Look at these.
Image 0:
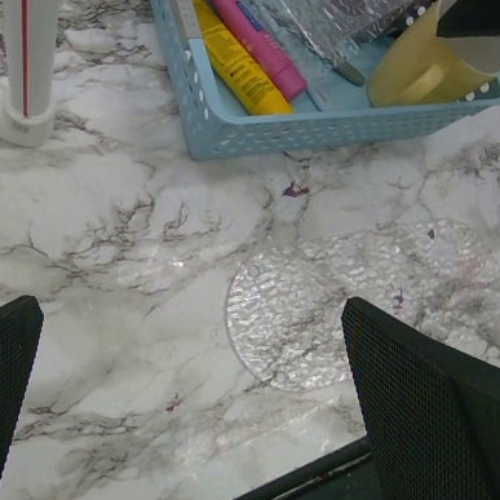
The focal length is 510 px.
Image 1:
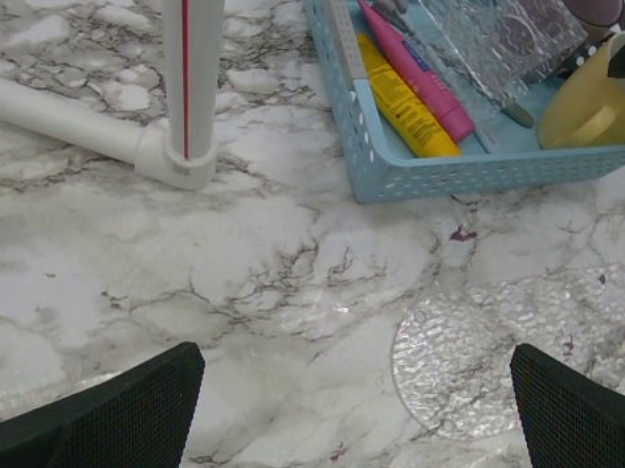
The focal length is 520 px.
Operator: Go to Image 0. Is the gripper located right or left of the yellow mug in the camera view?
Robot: left
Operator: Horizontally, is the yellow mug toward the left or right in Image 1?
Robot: right
